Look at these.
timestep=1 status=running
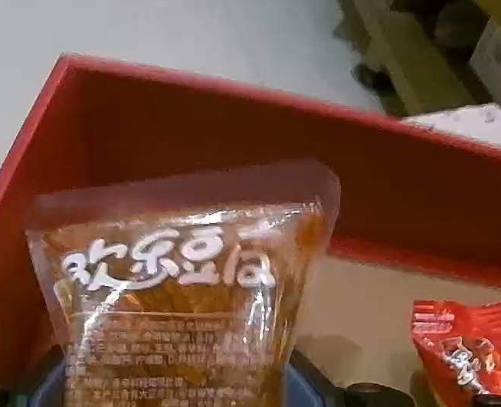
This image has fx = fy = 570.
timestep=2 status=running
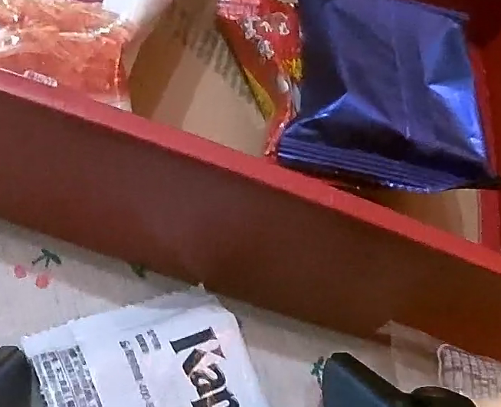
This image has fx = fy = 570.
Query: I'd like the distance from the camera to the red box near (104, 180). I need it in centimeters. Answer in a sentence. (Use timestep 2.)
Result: Its depth is about 13.2 cm.
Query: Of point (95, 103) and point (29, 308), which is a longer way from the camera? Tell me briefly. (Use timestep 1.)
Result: Looks like point (95, 103).
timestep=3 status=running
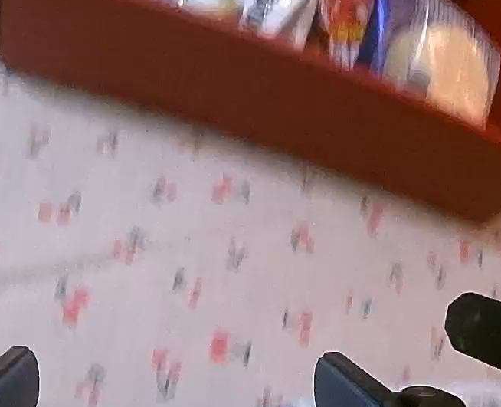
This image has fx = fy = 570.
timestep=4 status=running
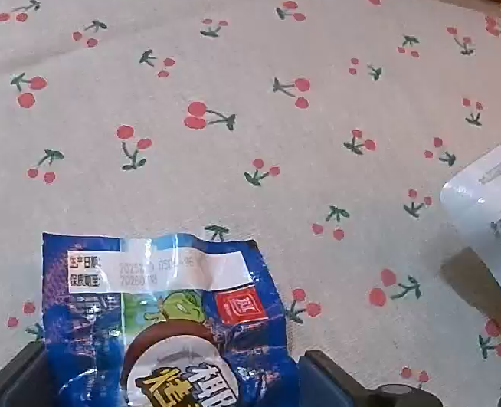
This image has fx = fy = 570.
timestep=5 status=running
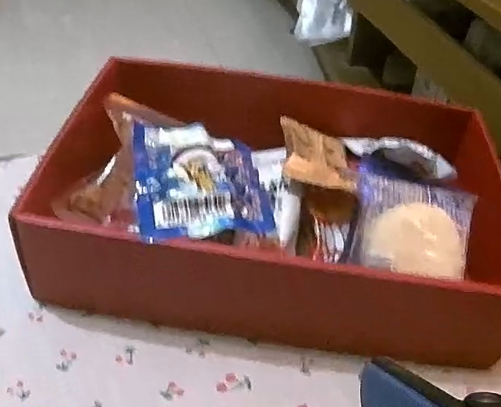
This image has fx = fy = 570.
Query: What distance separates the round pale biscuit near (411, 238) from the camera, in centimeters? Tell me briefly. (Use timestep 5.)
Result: Somewhere near 30.3 cm.
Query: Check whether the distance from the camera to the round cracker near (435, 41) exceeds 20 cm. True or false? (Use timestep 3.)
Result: True
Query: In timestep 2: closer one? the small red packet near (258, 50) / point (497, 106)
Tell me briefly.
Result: Should be the small red packet near (258, 50).
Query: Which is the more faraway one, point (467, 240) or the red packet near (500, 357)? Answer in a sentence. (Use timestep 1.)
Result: Point (467, 240) is further.
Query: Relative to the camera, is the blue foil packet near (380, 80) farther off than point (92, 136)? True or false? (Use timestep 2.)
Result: True
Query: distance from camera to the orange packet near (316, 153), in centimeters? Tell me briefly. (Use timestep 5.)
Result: Maybe 37.4 cm.
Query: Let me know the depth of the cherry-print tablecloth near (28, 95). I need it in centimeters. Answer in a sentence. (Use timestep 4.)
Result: The camera is 19.4 cm from the cherry-print tablecloth near (28, 95).
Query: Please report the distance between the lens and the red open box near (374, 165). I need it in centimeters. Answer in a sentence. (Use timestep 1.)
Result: It's about 20.9 cm away.
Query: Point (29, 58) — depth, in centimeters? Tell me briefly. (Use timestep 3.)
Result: Estimated at 24.8 cm.
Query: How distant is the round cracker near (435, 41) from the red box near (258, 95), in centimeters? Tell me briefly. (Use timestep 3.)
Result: Straight line: 9.8 cm.
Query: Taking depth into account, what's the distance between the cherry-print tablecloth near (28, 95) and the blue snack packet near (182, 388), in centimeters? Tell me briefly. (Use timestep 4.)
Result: Looks like 12.0 cm.
